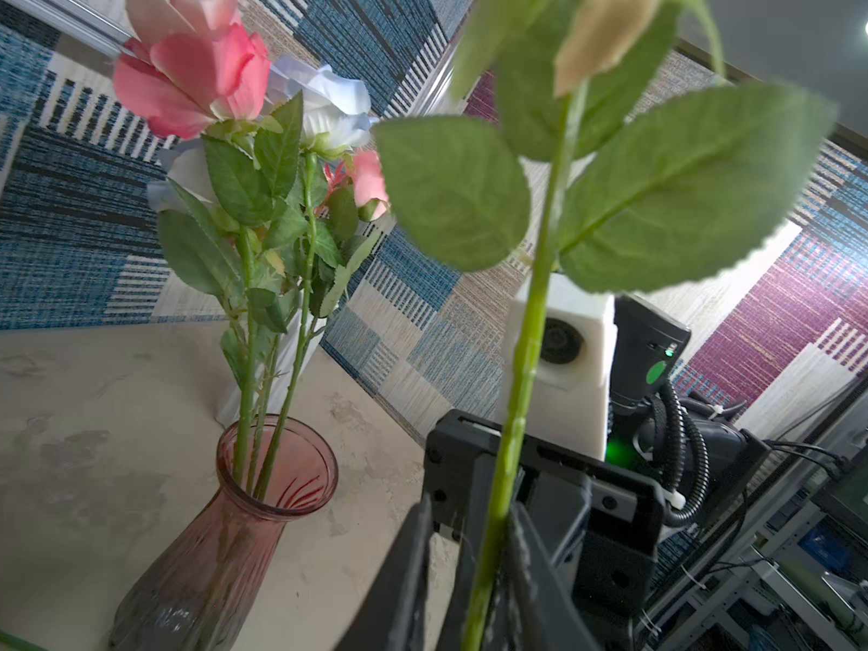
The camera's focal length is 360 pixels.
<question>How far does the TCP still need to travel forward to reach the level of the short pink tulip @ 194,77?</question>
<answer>15.5 centimeters</answer>
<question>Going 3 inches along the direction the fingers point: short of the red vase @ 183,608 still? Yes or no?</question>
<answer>yes</answer>
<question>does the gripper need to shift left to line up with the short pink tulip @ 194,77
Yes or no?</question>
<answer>yes</answer>
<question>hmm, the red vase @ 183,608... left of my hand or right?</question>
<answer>left</answer>
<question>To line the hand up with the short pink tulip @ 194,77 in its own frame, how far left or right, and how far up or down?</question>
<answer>left 14.2 centimeters, up 10.6 centimeters</answer>
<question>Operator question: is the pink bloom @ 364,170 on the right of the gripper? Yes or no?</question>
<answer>no</answer>
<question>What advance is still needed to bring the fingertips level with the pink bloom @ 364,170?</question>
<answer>28.3 centimeters</answer>
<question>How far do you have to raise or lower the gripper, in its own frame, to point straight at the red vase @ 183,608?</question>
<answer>down 24.5 centimeters</answer>
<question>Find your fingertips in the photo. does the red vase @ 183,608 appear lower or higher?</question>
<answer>lower</answer>
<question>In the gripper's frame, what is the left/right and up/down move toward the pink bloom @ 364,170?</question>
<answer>left 9.6 centimeters, up 4.9 centimeters</answer>
